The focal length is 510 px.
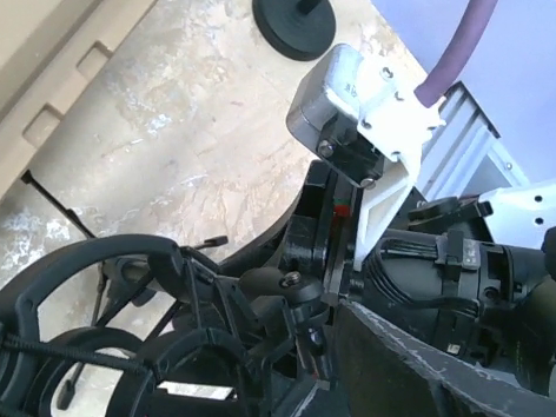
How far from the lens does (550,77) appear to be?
68.6cm

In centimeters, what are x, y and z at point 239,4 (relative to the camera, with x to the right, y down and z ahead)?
(-4.5, -23.1, 57.8)

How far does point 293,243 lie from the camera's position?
0.701 feet

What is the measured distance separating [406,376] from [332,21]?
595 millimetres

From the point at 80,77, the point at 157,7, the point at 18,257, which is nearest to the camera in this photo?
the point at 80,77

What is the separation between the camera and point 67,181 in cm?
42.4

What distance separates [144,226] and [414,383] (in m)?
0.388

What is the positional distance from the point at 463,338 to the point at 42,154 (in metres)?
0.358

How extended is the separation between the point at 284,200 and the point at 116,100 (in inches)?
7.92

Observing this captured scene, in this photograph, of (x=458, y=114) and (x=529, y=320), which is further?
(x=458, y=114)

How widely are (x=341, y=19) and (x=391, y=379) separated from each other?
62.3 centimetres

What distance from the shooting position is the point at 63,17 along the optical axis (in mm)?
235

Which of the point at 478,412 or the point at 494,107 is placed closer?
the point at 478,412

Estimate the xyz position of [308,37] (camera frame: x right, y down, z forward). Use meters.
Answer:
(0.032, -0.198, 0.600)

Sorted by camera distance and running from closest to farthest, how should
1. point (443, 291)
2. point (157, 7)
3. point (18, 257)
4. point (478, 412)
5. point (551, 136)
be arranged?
point (478, 412) → point (443, 291) → point (18, 257) → point (157, 7) → point (551, 136)

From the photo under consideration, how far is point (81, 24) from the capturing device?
26.2 cm

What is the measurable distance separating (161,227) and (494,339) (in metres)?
0.316

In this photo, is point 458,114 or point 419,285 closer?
point 419,285

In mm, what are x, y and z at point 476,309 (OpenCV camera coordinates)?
(80, 41, 216)

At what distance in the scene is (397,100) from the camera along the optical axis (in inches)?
7.62

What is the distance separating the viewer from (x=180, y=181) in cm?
48.4

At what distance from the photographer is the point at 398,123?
0.187m

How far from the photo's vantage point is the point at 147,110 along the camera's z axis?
0.483m
